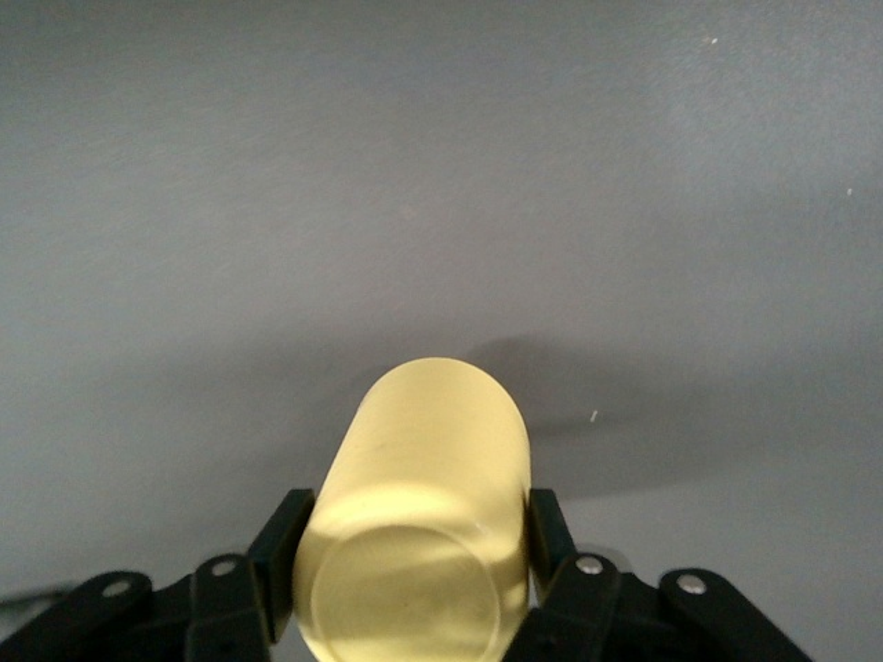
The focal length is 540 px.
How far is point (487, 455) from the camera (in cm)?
14.9
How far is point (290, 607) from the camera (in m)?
0.138
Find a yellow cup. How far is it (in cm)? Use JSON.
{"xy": [411, 557], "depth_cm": 12.2}
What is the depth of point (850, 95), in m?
0.205
